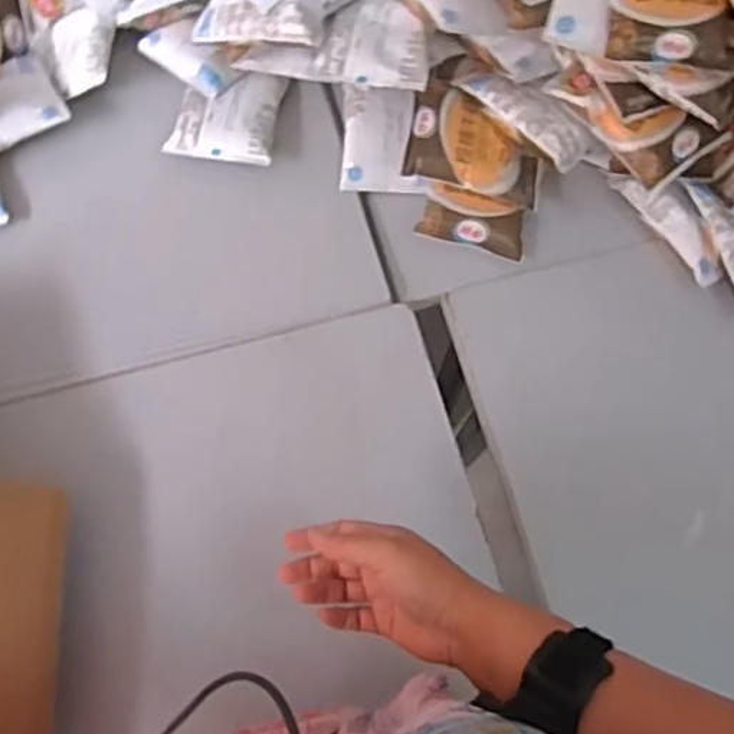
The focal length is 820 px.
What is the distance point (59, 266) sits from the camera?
73.0 cm

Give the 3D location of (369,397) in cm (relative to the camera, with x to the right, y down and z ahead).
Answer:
(0.0, 2.8, 70.8)

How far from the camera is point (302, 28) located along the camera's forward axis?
710 mm

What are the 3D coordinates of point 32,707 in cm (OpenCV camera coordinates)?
(-24.5, 24.9, 56.7)

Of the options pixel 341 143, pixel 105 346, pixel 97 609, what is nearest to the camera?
pixel 97 609

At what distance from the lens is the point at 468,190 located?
747 millimetres

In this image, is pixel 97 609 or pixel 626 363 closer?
pixel 97 609

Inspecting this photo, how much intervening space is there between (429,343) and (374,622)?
0.272m

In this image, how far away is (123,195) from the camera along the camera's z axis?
746 millimetres

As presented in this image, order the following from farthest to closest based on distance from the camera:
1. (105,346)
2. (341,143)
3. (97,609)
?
(341,143) > (105,346) > (97,609)

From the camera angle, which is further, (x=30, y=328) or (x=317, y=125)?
(x=317, y=125)

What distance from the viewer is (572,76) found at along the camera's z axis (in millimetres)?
724

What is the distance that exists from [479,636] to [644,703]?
0.091 metres

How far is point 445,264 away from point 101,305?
31.1cm

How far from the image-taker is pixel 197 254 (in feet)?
2.389

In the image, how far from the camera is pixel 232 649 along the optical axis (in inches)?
25.09

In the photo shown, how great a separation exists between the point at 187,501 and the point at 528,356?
0.329m

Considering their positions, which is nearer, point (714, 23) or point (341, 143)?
point (714, 23)

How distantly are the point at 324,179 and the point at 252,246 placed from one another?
0.306ft

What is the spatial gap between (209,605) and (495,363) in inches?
12.92

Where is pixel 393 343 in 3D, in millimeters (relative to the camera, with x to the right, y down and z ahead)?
(21, -19, 724)

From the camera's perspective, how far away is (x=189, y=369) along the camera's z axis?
0.695m

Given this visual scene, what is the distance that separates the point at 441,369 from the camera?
72.9 cm
